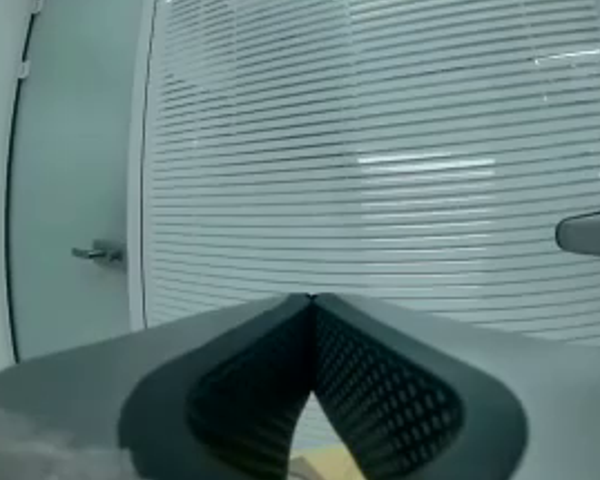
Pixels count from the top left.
Where along the depth axis is point [65, 204], counting from the camera? No need to be exact.
Answer: The distance from the camera to point [65, 204] is 99 cm.
Along the viewing direction, how far away is point [449, 215]? No need to be exact.
Answer: The camera's distance to point [449, 215] comes out to 58 cm.
I want to know how far point [56, 146] is from the camera. No need to be exact.
Answer: The image puts point [56, 146] at a depth of 99 cm.
In terms of distance from the camera, does point [380, 181] exceed point [41, 121]?
Answer: no
I want to know how far point [18, 190] is from the camera. No need to be exact.
Answer: Point [18, 190] appears at a camera distance of 114 cm.
For this image, determine the depth of point [487, 74]. No need to be exact.
Answer: The distance from the camera to point [487, 74] is 51 cm.
